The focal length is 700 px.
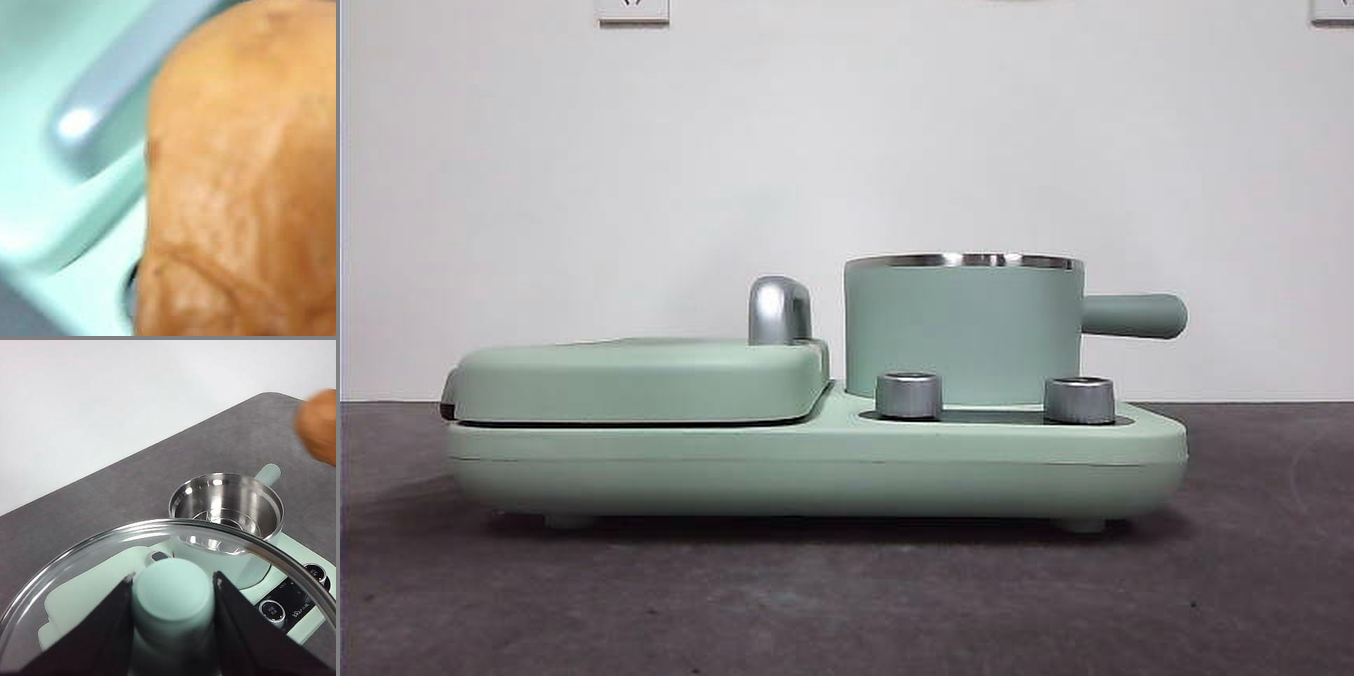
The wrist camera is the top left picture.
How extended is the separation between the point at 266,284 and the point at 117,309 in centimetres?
27.2

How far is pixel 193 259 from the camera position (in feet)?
0.319

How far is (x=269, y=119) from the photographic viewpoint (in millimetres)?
96

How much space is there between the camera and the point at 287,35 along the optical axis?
104mm

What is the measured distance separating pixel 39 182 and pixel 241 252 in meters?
0.260

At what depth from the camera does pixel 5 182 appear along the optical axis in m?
0.347

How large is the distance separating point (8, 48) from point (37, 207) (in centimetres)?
8.2

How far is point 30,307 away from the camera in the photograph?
16.45 inches

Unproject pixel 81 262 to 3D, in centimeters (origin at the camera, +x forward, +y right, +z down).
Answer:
(36.6, -4.3, 4.8)

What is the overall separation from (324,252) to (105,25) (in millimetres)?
285

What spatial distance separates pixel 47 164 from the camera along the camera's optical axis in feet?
1.135

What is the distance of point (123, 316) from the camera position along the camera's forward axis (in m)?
0.356

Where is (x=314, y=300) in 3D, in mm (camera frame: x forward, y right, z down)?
(94, 20, 18)

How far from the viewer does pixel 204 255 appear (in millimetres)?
96

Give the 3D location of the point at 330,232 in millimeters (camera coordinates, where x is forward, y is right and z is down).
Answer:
(94, 22, 9)

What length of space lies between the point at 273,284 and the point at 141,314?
21mm

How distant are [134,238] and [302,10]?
26.8 cm

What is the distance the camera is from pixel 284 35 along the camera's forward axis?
0.104 meters
